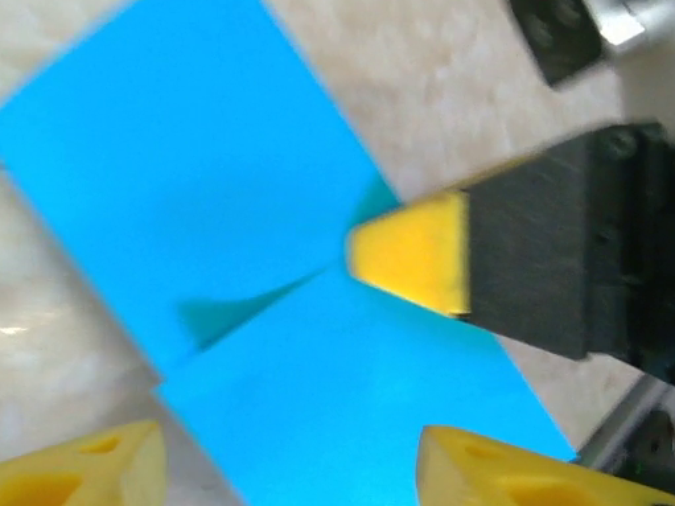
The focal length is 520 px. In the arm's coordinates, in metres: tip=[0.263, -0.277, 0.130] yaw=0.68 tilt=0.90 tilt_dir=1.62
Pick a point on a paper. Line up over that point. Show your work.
Paper: pixel (200, 176)
Going straight down, the gripper lands at: (95, 412)
Error right in the picture ≈ 0.009 m
Error up in the picture ≈ 0.074 m
Picture right, in the arm's axes = (cos(yaw), sin(yaw)) = (cos(0.68), sin(0.68)) = (0.778, 0.629)
Picture up, in the arm's axes = (-sin(yaw), cos(yaw)) = (-0.629, 0.778)
Move = error right × picture right + error up × picture up = 0.009 × (0.778, 0.629) + 0.074 × (-0.629, 0.778) = (-0.040, 0.063) m
New position = tip + move = (0.263, -0.277) + (-0.040, 0.063) = (0.223, -0.214) m
Distance to move = √((-0.040)² + 0.063²) = 0.075 m
Lined up before the move (within 0.02 m)? 0.075 ≥ 0.02, so no
